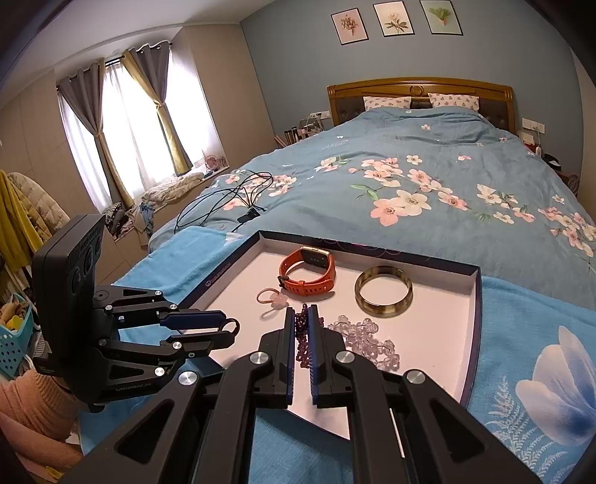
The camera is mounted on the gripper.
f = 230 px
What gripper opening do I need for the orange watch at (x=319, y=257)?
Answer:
about 7.0 cm
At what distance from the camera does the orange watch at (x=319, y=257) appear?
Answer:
about 27.0 cm
